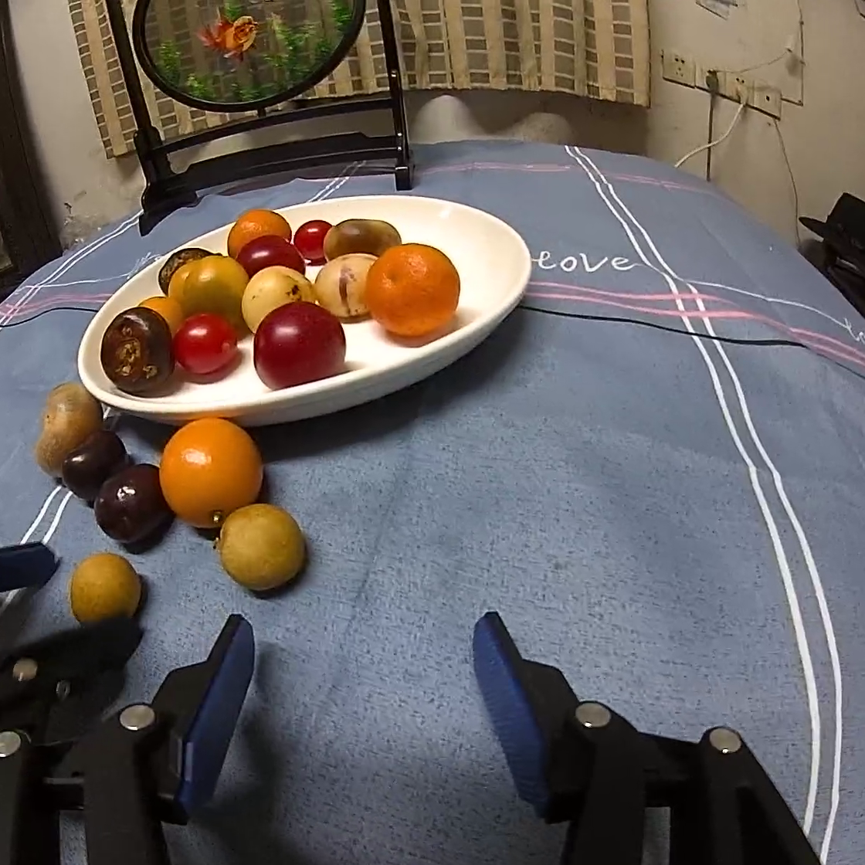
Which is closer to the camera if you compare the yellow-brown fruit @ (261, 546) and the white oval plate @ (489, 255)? Between the yellow-brown fruit @ (261, 546) and the white oval plate @ (489, 255), the lens is nearest to the yellow-brown fruit.
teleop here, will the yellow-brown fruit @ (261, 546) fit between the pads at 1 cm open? no
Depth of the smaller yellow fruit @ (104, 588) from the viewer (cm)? The smaller yellow fruit @ (104, 588) is at a depth of 13.6 cm.
